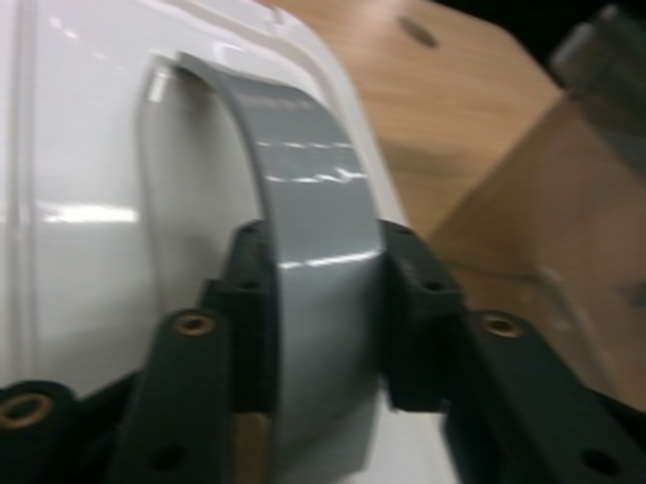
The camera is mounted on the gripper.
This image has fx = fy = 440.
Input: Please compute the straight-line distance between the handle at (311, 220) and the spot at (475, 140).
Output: approximately 326 mm
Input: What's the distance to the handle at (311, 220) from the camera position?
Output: approximately 87 mm
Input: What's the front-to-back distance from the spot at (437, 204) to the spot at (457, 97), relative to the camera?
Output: approximately 121 mm
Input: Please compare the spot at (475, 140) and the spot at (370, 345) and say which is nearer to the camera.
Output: the spot at (370, 345)
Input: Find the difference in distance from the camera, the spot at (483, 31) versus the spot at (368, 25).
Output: approximately 172 mm
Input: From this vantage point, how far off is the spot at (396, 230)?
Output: approximately 108 mm
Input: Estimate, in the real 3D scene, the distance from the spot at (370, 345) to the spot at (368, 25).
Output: approximately 389 mm
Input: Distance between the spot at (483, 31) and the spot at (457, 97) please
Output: approximately 236 mm
